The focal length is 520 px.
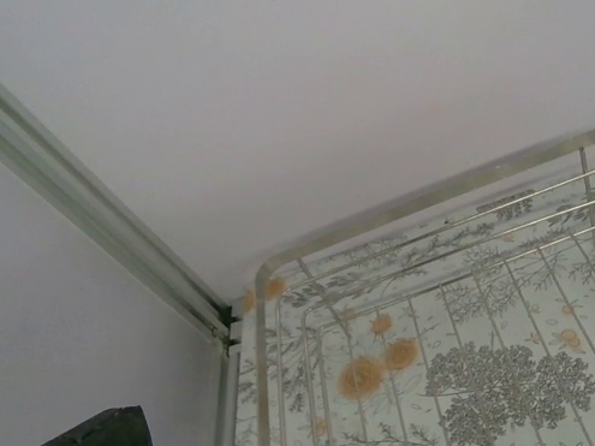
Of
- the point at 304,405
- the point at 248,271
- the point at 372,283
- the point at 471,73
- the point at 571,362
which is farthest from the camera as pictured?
the point at 248,271

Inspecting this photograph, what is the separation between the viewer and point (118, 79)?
42.1 centimetres

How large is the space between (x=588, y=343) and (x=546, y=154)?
146mm

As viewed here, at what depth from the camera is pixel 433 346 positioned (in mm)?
433

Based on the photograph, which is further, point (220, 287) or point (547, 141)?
point (220, 287)

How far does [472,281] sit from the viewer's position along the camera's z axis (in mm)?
455

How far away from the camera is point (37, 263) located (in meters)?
0.421

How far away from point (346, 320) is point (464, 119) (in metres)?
0.215

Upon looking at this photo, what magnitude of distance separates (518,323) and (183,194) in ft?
1.049

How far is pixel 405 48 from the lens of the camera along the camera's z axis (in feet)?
1.304

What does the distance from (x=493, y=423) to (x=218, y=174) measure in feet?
1.027

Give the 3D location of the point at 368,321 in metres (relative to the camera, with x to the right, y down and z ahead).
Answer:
(0.067, 0.093, 0.482)

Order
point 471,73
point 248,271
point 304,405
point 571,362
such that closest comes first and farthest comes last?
point 571,362 < point 471,73 < point 304,405 < point 248,271

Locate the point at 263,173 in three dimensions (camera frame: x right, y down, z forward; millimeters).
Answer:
(-29, -44, 484)

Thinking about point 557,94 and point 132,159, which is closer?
point 557,94

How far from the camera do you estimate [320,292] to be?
1.724 feet

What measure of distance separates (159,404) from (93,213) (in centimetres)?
17.8

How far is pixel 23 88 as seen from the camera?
427mm

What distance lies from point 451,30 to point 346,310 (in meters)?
0.268

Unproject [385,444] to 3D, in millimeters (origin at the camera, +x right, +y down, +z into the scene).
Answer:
(69, 174, 397)

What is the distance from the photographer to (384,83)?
0.419m

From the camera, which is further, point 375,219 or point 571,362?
point 375,219

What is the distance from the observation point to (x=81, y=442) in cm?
8.2
